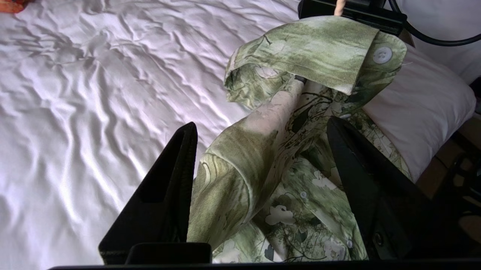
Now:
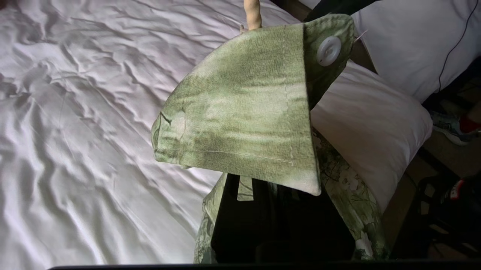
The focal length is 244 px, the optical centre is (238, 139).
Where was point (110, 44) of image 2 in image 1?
[160, 15]
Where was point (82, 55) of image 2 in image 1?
[137, 25]
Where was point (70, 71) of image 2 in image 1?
[126, 39]
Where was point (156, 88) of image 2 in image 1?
[201, 56]
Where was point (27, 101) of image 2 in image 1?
[92, 63]
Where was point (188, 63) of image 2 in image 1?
[231, 34]
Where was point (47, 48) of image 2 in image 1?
[108, 18]
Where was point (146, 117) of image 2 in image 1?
[193, 81]
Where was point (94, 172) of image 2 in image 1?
[148, 126]
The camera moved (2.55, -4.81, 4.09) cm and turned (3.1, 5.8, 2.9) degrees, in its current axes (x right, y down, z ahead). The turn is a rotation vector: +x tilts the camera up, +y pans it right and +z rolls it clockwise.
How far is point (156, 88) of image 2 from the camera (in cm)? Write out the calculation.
Same point in image 1: (201, 56)
Lens distortion: small
With the camera's turn undone = (201, 56) rotated by (-3.1, -5.8, -2.9) degrees = (172, 71)
Disparity in y = 71 - 88 = -17 px
Pixels from centre = 71 - 139 = -68 px
Depth = (focal length * move down - pixels from centre * move ahead) / disparity = (244 * (-4.81) - (-68) * 4.09) / (-17) = (-1173.64 - (-278.12)) / (-17) = -895.52 / (-17) = 52.7 cm
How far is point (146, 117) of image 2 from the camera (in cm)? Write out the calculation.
Same point in image 1: (193, 81)
Lens distortion: small
With the camera's turn undone = (193, 81) rotated by (-3.1, -5.8, -2.9) degrees = (165, 97)
Disparity in y = 97 - 117 = -20 px
Pixels from centre = 97 - 139 = -42 px
Depth = (focal length * move down - pixels from centre * move ahead) / disparity = (244 * (-4.81) - (-42) * 4.09) / (-20) = (-1173.64 - (-171.78)) / (-20) = -1001.86 / (-20) = 50.1 cm
